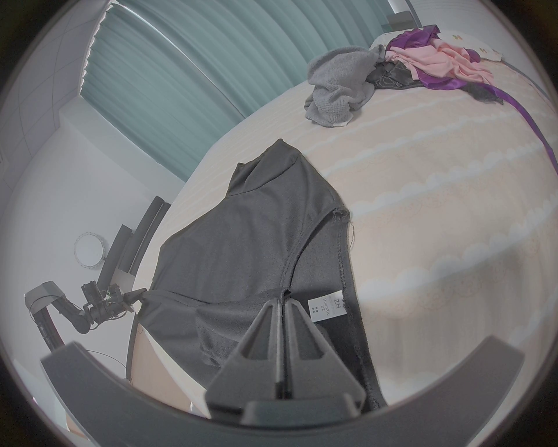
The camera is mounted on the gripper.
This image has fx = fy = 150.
What depth does the camera see point 157,193 at in m?
Answer:
1.985
What depth does the camera see point 167,283 at in m?
Answer:
0.294
What depth does the camera see point 167,170 at in m?
Answer:
2.120
What depth does the camera see point 398,288 at in m?
Answer:
0.088
